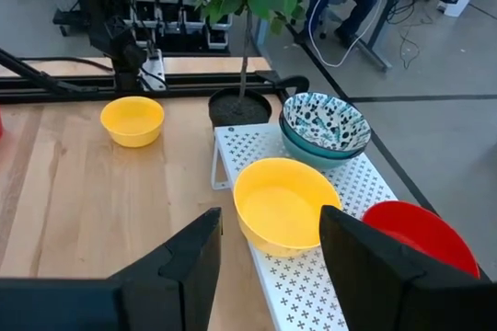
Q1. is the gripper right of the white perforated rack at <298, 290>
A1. no

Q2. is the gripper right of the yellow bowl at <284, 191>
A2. no

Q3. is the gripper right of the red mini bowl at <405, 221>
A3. no

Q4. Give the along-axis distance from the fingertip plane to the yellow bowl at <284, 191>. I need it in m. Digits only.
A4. 0.248

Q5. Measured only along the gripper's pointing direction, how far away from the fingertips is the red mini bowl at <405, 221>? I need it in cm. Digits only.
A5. 21.1

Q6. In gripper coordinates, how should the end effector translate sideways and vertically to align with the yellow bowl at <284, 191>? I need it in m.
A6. right: 0.046 / down: 0.106

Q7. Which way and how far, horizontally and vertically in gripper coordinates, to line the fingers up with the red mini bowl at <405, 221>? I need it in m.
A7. right: 0.185 / down: 0.127

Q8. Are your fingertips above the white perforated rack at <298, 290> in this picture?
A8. yes

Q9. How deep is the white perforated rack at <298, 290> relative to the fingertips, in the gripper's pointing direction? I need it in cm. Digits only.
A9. 14.5

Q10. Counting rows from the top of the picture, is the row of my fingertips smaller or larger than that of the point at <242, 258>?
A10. smaller

